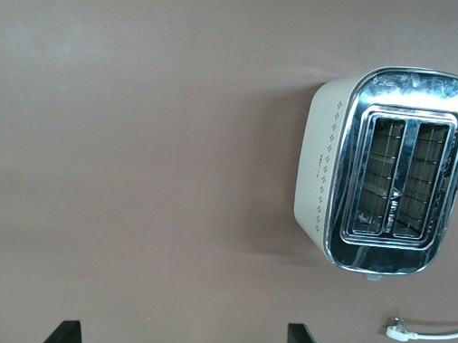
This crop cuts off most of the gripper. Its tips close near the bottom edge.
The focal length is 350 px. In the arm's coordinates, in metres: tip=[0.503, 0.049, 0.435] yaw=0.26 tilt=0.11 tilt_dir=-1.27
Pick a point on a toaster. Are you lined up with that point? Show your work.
Toaster: pixel (390, 129)
Spot straight below the gripper: (200, 181)
Offset right in the image ~ 0.237 m
Offset up in the image ~ 0.084 m
Image right, in the arm's axes = (cos(yaw), sin(yaw)) = (cos(0.26), sin(0.26)) = (0.966, 0.257)
Image up, in the arm's axes = (-sin(yaw), cos(yaw)) = (-0.257, 0.966)
Move = offset right * image right + offset up * image up = 0.237 * (0.966, 0.257) + 0.084 * (-0.257, 0.966) = (0.207, 0.142) m
Goal = tip + move = (0.503, 0.049) + (0.207, 0.142) = (0.710, 0.191) m
Distance to move = sqrt(0.207**2 + 0.142**2) = 0.251 m
Lined up (within 0.02 m)? 0.251 >= 0.02, so no
